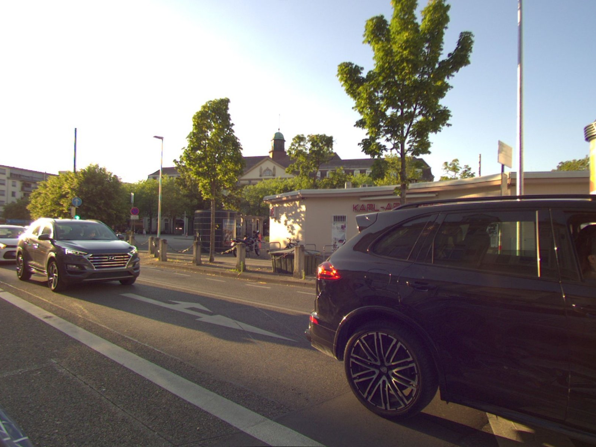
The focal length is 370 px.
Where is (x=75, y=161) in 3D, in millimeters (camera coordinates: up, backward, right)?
(5867, -35105, -21504)

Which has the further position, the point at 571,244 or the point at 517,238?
the point at 571,244

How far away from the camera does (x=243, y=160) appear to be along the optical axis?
1714 centimetres

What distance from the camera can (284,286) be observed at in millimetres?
11620

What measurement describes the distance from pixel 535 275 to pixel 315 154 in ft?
95.9

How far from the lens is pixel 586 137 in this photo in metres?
10.4

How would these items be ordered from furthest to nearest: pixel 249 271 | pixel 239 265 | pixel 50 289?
pixel 239 265
pixel 249 271
pixel 50 289

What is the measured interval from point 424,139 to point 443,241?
9.27 metres

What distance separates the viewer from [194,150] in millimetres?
15458

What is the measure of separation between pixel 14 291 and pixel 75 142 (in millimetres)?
31879

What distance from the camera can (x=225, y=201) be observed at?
28362 mm

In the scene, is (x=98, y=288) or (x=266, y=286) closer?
(x=98, y=288)

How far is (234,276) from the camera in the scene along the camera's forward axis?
517 inches

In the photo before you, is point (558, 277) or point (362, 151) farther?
point (362, 151)

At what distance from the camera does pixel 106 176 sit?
35100mm

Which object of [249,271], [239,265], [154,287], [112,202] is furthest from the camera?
[112,202]

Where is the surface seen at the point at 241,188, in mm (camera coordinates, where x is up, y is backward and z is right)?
(2677, -29257, -4512)

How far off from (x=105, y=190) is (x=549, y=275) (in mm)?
36958

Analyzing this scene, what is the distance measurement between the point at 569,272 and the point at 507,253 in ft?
1.49

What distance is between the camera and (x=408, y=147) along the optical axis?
11447 mm

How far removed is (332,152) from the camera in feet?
111

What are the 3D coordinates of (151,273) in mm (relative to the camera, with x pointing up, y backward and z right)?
(-1800, -13610, -5454)

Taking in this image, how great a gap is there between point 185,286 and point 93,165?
30083mm
